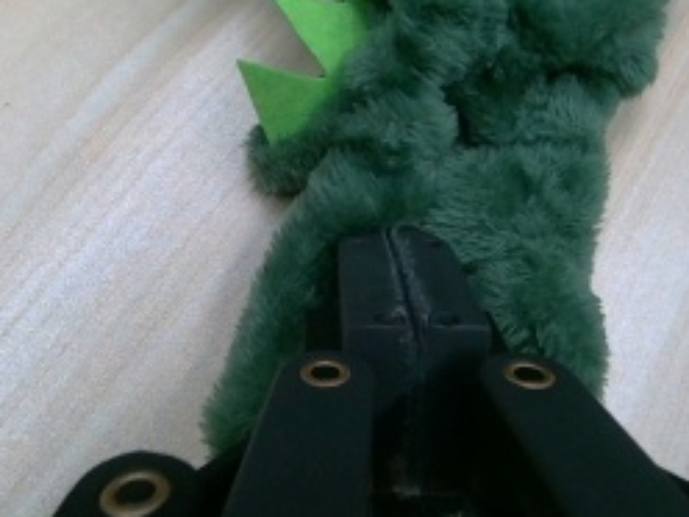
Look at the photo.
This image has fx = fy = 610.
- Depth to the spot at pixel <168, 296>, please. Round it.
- 11 cm.
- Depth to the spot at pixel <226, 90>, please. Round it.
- 13 cm.
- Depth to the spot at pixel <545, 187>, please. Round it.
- 10 cm.
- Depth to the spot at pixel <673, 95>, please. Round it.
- 14 cm.
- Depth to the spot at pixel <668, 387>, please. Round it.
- 12 cm.
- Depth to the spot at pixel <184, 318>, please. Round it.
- 11 cm.
